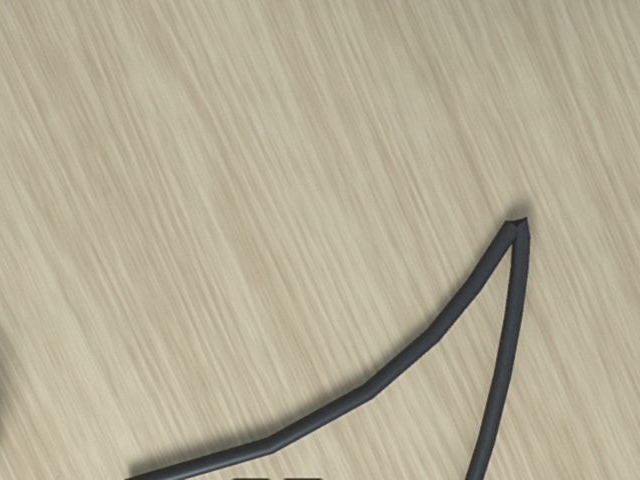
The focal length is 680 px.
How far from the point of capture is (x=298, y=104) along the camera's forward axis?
214 mm

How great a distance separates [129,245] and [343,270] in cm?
6.9

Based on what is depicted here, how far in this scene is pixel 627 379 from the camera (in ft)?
0.72

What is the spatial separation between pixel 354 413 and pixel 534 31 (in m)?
0.13

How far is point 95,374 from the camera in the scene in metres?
0.22

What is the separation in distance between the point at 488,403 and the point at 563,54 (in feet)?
0.36

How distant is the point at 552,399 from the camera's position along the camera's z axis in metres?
0.22

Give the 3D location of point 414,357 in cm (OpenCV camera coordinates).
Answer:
(2.9, 3.6, 21.4)

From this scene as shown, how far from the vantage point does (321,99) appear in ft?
0.70

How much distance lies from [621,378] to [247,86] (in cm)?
14.9

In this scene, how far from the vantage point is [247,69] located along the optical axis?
0.699ft

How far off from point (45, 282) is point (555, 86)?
0.565ft

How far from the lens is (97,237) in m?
0.22

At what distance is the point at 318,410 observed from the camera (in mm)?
217

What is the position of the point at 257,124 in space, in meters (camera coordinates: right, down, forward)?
(-0.020, -0.036, 0.214)

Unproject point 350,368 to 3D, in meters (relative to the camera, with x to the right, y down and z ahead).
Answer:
(0.010, 0.041, 0.220)

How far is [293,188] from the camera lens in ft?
0.71
